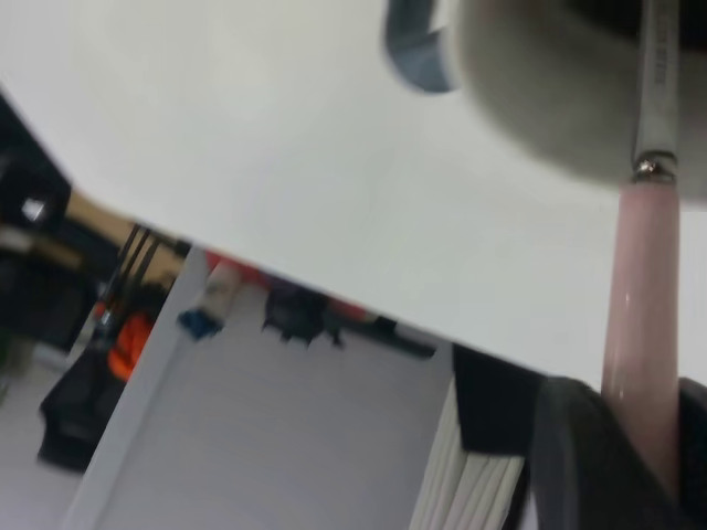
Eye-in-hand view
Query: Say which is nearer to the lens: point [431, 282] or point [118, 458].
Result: point [431, 282]
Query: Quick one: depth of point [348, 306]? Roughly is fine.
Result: about 1.4 m
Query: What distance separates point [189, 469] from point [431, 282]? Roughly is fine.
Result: about 1.1 m
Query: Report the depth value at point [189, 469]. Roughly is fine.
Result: about 1.5 m
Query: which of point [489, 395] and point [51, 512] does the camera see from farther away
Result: point [51, 512]
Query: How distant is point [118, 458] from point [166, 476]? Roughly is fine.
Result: about 0.1 m
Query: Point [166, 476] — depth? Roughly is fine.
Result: about 1.5 m
